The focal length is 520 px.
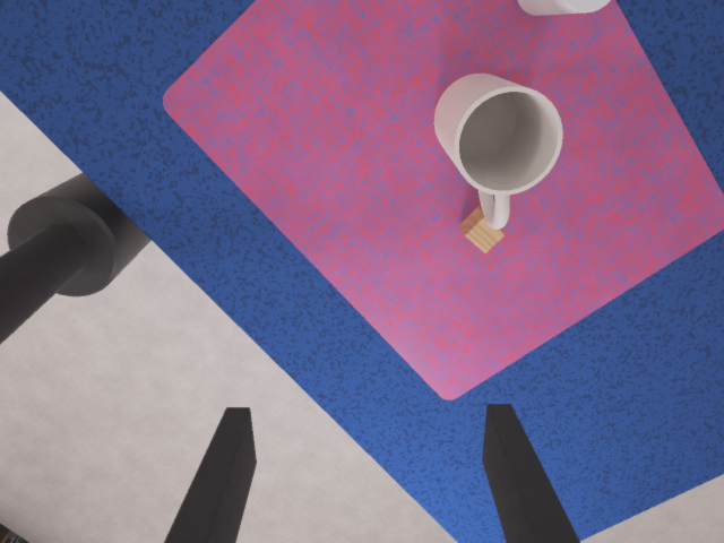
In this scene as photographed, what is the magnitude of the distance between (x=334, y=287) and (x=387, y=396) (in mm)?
132

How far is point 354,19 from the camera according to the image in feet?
1.23

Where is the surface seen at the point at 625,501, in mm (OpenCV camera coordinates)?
(295, 258, 584)

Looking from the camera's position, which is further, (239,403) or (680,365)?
(239,403)

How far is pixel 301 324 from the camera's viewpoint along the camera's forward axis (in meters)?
0.48

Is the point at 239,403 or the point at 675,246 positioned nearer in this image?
the point at 675,246

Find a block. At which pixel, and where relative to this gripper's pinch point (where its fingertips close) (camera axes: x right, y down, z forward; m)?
[481, 231], offset (0.094, -0.075, 0.282)

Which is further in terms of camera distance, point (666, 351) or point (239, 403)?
point (239, 403)

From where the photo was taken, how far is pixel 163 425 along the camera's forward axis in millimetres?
1399

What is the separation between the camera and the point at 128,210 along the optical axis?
0.44 meters

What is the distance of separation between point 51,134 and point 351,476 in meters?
1.29

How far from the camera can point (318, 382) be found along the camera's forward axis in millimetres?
513

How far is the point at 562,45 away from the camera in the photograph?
384 millimetres

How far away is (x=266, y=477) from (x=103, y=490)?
473mm

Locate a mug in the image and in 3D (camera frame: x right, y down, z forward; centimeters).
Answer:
(498, 138), at (10.7, -10.4, 40.8)

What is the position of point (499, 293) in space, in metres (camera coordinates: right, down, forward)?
(0.124, 0.020, 0.471)

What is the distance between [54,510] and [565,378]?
5.299 feet

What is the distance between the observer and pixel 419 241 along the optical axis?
449 mm

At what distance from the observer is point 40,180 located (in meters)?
1.11
